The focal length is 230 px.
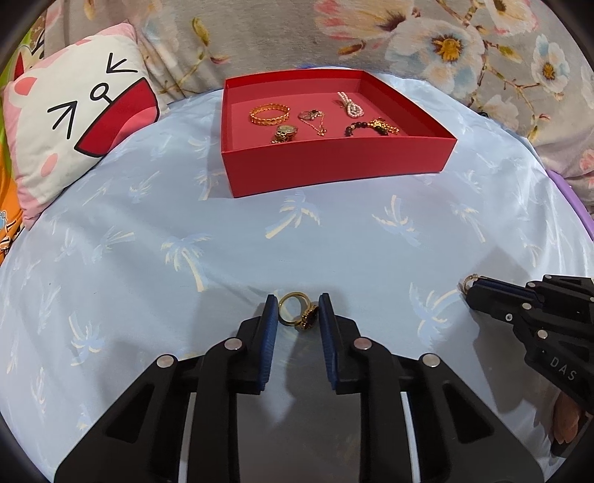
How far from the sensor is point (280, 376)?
103mm

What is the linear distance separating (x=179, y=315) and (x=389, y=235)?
159mm

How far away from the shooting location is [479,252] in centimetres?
15.5

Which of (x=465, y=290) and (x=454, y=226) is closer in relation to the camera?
(x=465, y=290)

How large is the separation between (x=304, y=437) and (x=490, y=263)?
0.640ft

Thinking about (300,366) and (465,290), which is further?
(465,290)

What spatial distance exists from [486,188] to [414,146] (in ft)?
0.46

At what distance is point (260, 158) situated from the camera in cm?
16.7

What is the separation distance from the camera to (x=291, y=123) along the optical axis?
27.4cm

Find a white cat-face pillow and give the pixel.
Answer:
[74,123]

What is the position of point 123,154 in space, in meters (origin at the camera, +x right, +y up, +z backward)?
(-0.282, 0.141, -0.270)

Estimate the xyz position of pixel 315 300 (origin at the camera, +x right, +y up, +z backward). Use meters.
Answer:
(0.011, -0.035, -0.132)

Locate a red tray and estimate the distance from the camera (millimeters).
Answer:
[334,164], 188 millimeters

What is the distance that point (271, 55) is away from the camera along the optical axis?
1.094 feet

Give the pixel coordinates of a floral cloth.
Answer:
(446, 41)

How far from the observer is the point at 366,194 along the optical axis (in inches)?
7.78

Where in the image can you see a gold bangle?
[269,113]

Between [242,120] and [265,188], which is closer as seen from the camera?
[265,188]

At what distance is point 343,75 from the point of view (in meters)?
0.32

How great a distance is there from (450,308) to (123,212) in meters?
0.30

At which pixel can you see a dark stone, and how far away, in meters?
[298,312], 0.127 meters

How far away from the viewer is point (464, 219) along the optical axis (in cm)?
18.1
